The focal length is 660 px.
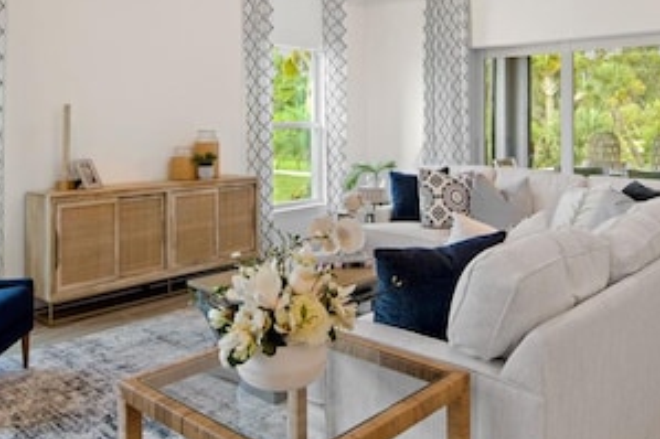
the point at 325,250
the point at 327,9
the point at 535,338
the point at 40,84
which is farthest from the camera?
the point at 327,9

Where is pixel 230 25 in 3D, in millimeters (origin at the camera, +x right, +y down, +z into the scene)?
(-845, -1658, 5405)

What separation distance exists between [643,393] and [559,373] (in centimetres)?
77

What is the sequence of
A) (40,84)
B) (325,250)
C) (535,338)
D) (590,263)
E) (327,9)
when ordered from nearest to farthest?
(535,338)
(590,263)
(325,250)
(40,84)
(327,9)

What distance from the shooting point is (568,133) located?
220 inches

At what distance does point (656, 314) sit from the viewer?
2390mm

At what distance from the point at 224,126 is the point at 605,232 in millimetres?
3648

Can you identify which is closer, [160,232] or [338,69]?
[160,232]

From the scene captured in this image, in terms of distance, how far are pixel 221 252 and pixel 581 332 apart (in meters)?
3.60

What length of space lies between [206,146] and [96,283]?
1363mm

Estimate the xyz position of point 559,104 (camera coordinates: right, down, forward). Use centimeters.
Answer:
(198, -101, 561)

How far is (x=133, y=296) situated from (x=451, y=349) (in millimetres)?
3339

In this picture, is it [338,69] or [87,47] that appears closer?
[87,47]

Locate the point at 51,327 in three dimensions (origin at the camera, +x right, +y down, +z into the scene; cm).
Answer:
(-172, 65, 420)

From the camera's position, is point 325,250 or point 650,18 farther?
point 650,18

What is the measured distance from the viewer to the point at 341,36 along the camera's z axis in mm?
6283

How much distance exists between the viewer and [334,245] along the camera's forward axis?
351cm

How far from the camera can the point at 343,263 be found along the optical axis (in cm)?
395

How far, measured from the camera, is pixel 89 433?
2835mm

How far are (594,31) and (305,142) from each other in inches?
111

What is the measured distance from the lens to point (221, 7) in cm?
532

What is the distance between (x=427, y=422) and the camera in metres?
1.94

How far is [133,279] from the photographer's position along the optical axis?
4.59 m
